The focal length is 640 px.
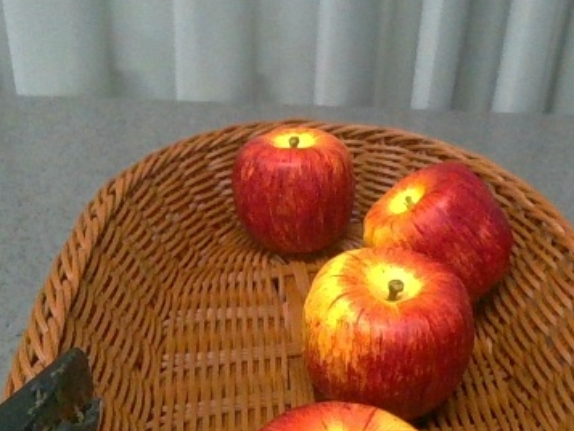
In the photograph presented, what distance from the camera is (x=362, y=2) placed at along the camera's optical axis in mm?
622

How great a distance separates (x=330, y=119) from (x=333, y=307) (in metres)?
0.412

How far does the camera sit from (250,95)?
0.677 metres

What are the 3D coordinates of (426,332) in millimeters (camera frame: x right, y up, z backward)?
(52, -43, -238)

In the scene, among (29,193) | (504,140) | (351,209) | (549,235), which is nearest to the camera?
(549,235)

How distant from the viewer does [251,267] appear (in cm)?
37.1

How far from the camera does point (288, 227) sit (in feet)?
1.154

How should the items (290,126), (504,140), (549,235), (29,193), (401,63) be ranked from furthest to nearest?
(401,63) > (504,140) > (29,193) > (290,126) > (549,235)

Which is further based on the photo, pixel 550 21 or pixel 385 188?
pixel 550 21

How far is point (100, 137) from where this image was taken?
22.42 inches

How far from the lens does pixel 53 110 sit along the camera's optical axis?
63.0cm

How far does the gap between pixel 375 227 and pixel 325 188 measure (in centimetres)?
4.5

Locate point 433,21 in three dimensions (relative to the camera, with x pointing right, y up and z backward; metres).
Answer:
(0.141, 0.187, -0.619)

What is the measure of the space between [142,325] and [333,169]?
0.424 feet

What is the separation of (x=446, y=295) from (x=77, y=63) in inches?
20.48

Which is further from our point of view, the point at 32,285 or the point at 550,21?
the point at 550,21

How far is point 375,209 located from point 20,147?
0.358 metres

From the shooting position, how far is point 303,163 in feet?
1.126

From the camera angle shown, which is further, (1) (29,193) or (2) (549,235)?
(1) (29,193)

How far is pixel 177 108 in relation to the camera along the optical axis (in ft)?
2.115

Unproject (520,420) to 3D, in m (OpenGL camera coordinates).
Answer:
(0.100, -0.088, -0.273)

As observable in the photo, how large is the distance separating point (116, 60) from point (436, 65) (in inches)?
13.14

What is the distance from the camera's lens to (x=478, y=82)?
672 millimetres
